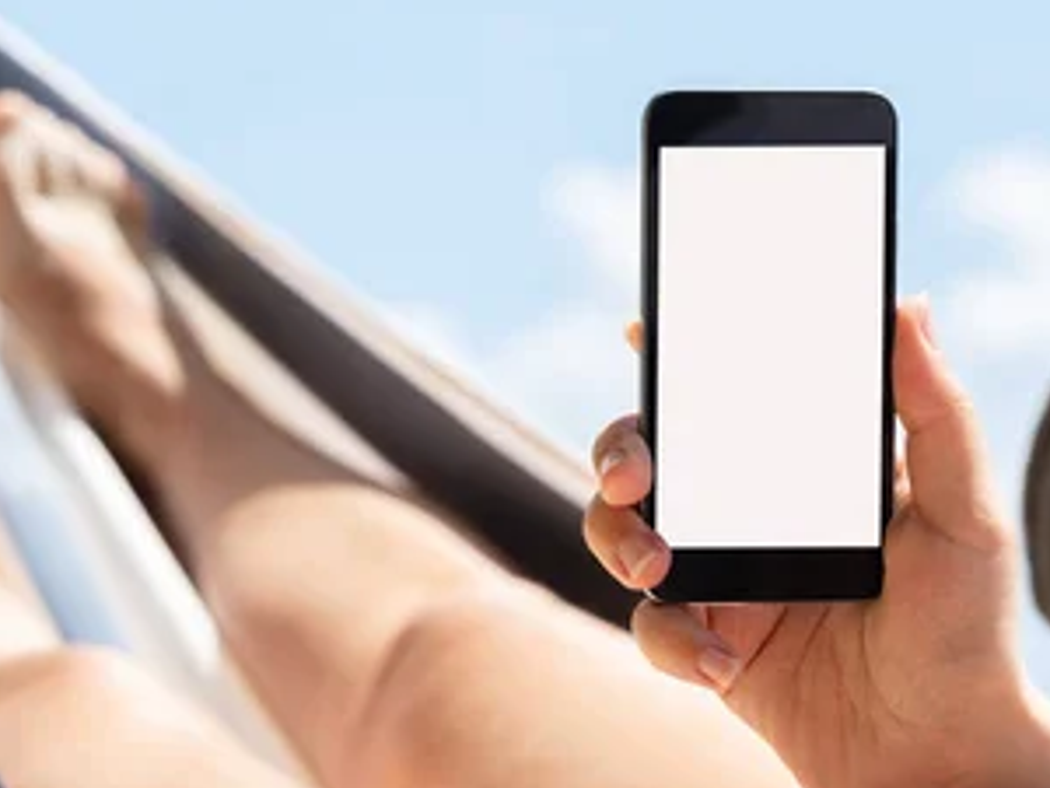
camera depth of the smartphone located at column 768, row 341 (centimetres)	91
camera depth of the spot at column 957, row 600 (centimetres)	94
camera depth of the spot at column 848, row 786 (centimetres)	98
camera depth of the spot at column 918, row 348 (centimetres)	91
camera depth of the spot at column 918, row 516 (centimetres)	93
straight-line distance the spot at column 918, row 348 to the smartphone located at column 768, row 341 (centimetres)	4
